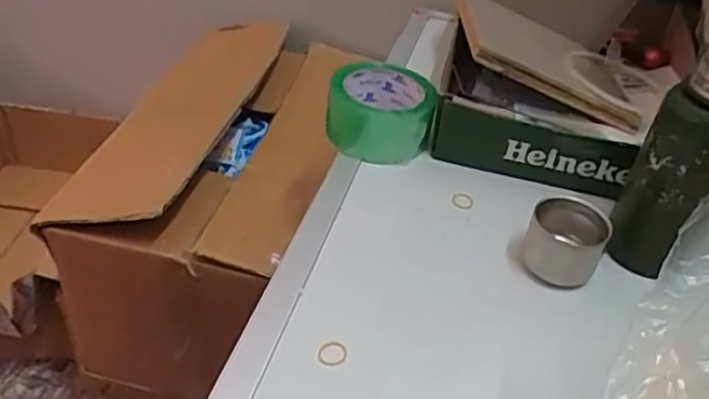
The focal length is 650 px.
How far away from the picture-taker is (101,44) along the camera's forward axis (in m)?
1.255

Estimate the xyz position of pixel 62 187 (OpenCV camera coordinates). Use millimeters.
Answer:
(-584, -23, 1297)

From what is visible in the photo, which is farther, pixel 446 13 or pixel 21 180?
pixel 21 180

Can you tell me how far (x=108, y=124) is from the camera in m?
1.255

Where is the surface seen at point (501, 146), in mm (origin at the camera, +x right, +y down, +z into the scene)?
(137, -49, 606)

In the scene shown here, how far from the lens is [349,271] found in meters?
0.647

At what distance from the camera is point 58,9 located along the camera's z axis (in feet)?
4.182

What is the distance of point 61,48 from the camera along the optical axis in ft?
4.275

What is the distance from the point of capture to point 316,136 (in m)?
0.968

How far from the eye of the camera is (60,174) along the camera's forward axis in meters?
1.256

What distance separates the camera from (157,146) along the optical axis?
124.6cm

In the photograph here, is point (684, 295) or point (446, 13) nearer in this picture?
point (684, 295)

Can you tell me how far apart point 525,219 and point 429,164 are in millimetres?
110

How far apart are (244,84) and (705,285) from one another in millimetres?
856

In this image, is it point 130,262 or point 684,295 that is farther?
point 130,262

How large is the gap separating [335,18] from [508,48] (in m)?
0.233

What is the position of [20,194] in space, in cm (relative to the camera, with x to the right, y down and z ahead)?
(-64.3, -1.0, 124.8)

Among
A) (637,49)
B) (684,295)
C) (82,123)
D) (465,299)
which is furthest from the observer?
(82,123)

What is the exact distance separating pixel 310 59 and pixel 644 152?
56.6 centimetres

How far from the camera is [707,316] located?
10.85 inches

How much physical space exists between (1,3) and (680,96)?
4.287 ft

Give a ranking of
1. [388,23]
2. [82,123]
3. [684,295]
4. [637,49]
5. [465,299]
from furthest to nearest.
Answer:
[82,123]
[637,49]
[388,23]
[465,299]
[684,295]

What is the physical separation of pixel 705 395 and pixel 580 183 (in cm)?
35.8
